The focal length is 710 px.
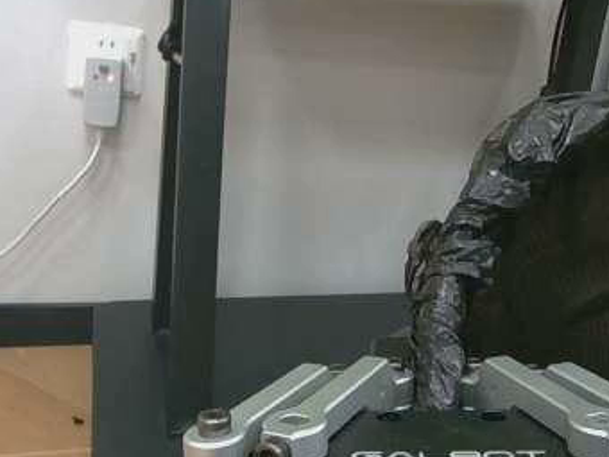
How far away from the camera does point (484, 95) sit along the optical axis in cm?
103.5

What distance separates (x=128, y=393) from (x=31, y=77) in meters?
0.41

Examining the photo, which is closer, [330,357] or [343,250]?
[330,357]

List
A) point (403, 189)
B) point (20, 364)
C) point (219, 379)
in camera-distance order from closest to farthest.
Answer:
point (219, 379), point (20, 364), point (403, 189)

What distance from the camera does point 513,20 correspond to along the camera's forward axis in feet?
3.29

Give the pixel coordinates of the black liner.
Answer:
(441,287)

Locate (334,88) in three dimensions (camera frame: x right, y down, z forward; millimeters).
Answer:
(42, -196, 982)

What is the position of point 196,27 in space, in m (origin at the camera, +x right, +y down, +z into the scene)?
(-0.098, -0.184, 0.653)

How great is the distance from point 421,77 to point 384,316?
347 millimetres

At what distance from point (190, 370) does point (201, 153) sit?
0.684ft

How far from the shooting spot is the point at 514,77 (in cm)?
103.6

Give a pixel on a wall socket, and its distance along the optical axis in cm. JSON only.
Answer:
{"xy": [104, 38], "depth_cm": 89.2}

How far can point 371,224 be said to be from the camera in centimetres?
106.8

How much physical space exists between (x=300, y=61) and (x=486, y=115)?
300 millimetres

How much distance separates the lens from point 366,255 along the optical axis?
1.08 metres

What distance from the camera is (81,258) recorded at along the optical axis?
992 millimetres

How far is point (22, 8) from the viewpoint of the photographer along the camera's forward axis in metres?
0.87

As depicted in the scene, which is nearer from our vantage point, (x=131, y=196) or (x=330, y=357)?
(x=330, y=357)

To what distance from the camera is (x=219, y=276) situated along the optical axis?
1.04 meters
